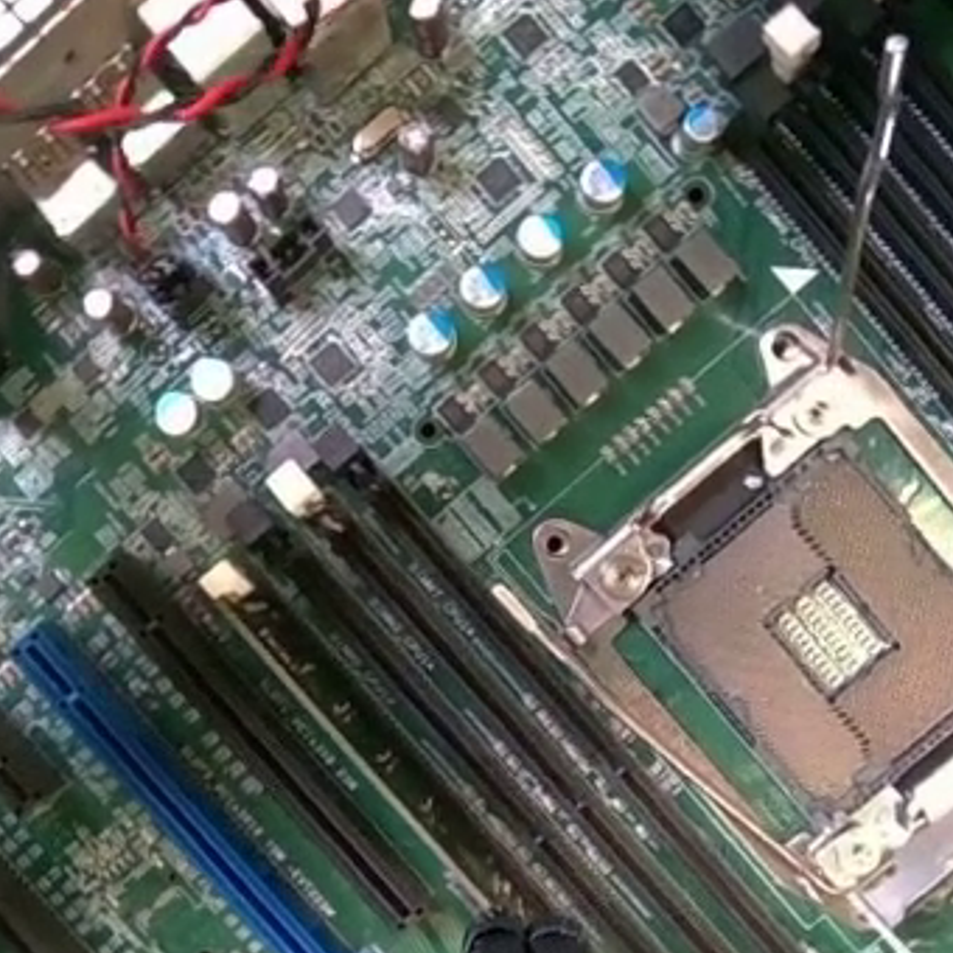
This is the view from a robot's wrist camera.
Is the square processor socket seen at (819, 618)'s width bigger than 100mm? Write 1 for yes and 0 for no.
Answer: 0
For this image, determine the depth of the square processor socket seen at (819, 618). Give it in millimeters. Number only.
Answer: 209
